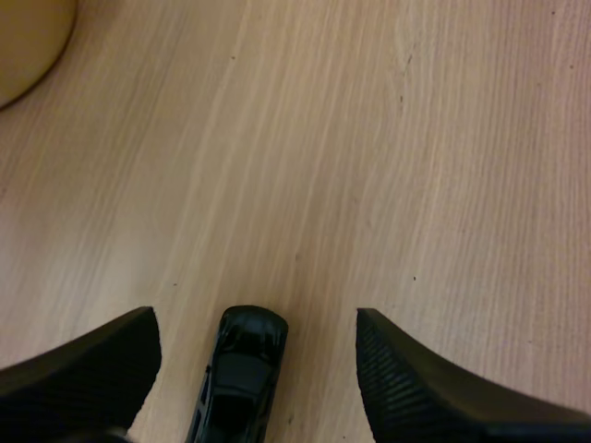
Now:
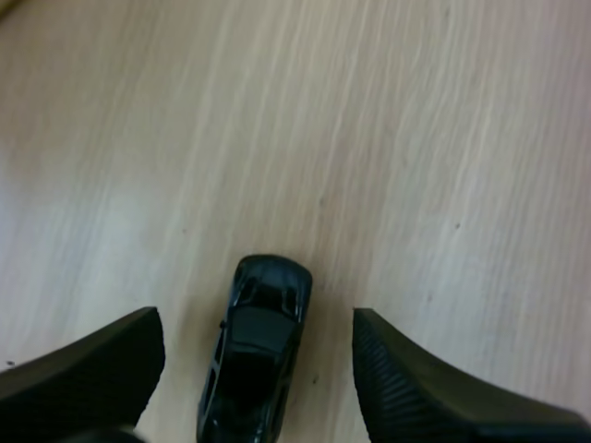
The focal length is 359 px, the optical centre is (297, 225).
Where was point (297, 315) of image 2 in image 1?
[274, 360]
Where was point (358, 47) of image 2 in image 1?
[328, 126]
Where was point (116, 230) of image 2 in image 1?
[114, 283]
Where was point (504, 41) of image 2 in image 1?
[448, 123]
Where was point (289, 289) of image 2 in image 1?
[267, 336]
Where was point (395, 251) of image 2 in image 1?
[361, 301]
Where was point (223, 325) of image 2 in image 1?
[208, 370]
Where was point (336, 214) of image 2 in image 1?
[309, 269]
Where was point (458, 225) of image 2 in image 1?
[414, 278]
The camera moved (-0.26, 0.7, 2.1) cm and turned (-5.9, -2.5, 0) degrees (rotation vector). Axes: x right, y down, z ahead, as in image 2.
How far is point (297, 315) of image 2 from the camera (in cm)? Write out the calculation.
Same point in image 1: (274, 360)
Lens distortion: small
With the camera's turn undone = (274, 360) rotated by (5.9, 2.5, 0) degrees = (290, 319)
Disparity in x = 290 − 297 = -7 px, too small to triangulate
Depth by eye ≈ 11.8 cm
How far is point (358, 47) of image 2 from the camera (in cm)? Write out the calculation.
Same point in image 1: (328, 126)
Lens distortion: small
With the camera's turn undone = (328, 126) rotated by (5.9, 2.5, 0) degrees = (345, 84)
Disparity in y = 84 − 47 = 37 px
Pixels from centre = 84 − 225 = -141 px
Depth = (focal length × move down − pixels from centre × move ahead) / disparity = (359 × 0.7 − (-141) × 2.1) / 37 = (251.3 − (-296.1)) / 37 = 547.4 / 37 = 14.8 cm
